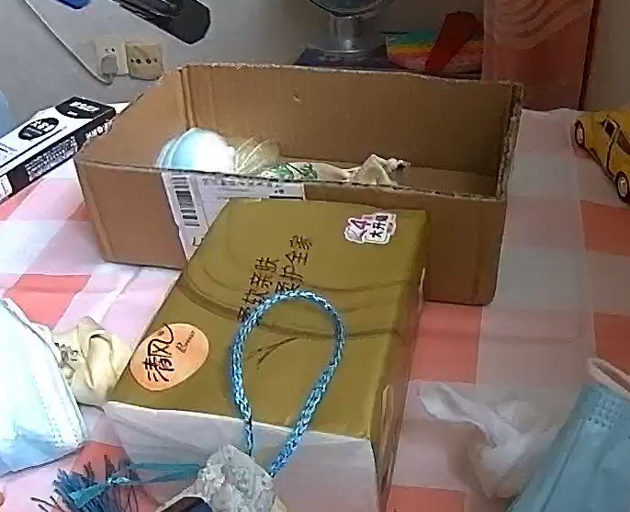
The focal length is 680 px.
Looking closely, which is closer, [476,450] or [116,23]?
[476,450]

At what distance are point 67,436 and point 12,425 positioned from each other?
25 mm

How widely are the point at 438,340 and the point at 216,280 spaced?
4.39 inches

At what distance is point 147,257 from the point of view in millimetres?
378

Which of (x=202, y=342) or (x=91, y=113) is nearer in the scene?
(x=202, y=342)

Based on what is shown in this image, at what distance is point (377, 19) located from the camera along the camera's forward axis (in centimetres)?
130.3

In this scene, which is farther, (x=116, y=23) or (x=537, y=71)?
(x=116, y=23)

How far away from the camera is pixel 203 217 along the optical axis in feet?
1.14

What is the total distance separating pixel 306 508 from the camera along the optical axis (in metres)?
0.23

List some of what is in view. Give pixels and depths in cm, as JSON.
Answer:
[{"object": "black carton", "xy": [31, 157], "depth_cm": 49.7}, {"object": "blue-corded sachet", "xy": [238, 511], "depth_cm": 19.7}, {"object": "gold tissue pack", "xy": [288, 327], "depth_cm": 24.2}, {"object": "box", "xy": [316, 263], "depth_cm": 27.2}]

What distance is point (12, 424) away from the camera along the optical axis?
26.2 cm

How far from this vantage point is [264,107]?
17.70 inches

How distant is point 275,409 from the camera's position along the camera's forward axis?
0.21 meters

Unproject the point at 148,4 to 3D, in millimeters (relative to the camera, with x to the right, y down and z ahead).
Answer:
(-65, -96, 243)

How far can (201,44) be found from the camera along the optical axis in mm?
1412

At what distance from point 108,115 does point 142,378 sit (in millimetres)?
369

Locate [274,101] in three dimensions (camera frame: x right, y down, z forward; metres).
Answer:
(-0.029, -0.102, 0.445)

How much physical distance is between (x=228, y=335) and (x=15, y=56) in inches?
60.70
